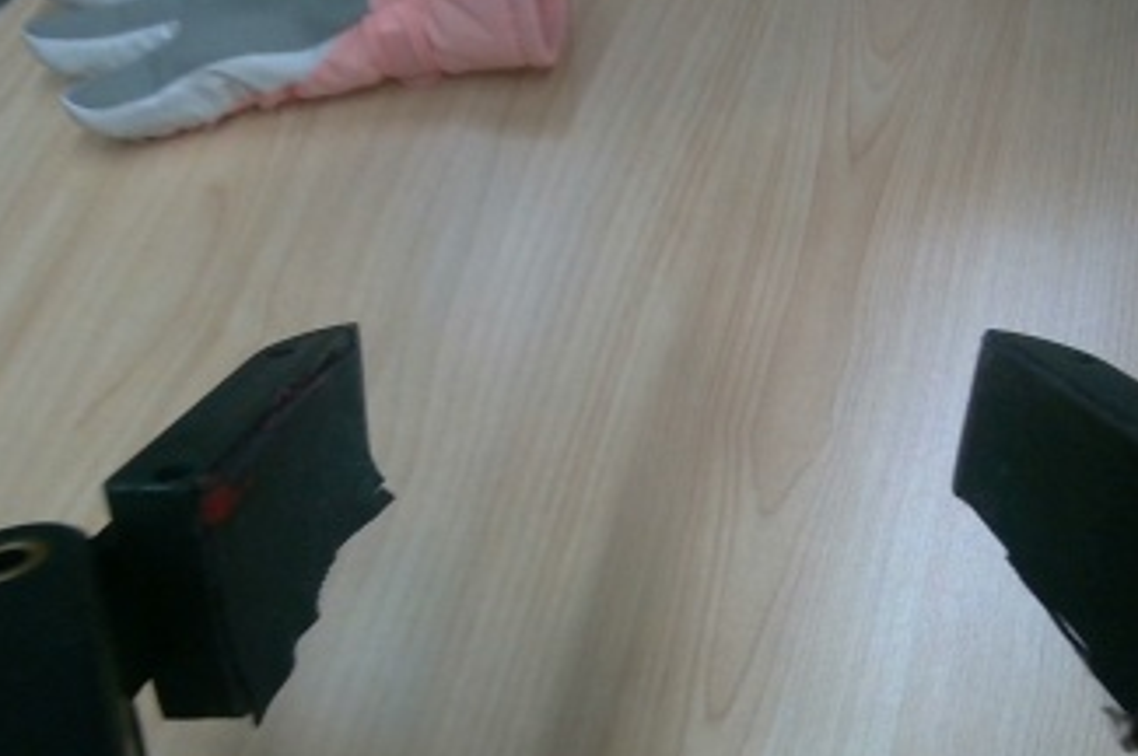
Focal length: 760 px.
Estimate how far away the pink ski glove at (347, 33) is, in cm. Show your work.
Physical size: about 20.6 cm
Endpoints: (26, 33), (561, 33)
Size in pixels = 561 - 26 = 535 px
Distance = focal length * physical size / size in pixels = 760 * 20.6 / 535 = 29.3 cm
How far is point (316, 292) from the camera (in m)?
0.267
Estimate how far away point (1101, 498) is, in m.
0.074
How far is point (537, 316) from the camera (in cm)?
25.6
